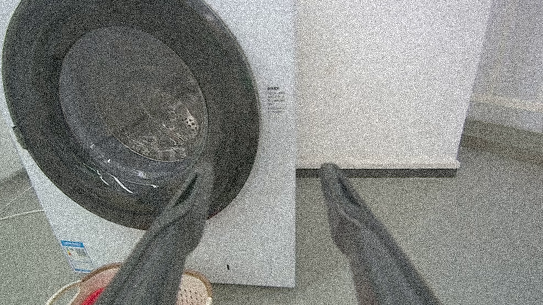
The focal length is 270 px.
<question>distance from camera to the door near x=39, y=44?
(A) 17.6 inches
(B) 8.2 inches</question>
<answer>(A) 17.6 inches</answer>
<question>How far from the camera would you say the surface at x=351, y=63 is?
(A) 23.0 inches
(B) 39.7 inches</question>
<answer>(B) 39.7 inches</answer>
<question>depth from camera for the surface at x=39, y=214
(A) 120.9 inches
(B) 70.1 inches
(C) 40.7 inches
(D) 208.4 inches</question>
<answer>(C) 40.7 inches</answer>
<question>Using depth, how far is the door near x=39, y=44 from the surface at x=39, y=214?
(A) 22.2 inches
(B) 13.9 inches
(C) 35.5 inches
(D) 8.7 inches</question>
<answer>(C) 35.5 inches</answer>
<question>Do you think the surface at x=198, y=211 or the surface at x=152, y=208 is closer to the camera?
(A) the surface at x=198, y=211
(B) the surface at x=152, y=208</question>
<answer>(A) the surface at x=198, y=211</answer>
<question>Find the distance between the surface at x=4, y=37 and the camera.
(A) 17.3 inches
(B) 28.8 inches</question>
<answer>(A) 17.3 inches</answer>
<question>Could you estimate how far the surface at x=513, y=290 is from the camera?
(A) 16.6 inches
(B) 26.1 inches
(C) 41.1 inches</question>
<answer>(B) 26.1 inches</answer>
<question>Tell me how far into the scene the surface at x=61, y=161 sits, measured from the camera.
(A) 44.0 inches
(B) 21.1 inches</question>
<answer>(B) 21.1 inches</answer>
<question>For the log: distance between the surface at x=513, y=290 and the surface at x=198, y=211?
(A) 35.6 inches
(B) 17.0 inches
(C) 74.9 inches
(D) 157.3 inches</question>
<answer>(A) 35.6 inches</answer>
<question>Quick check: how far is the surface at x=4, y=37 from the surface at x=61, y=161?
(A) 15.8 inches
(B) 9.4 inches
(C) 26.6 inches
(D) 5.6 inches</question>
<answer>(B) 9.4 inches</answer>
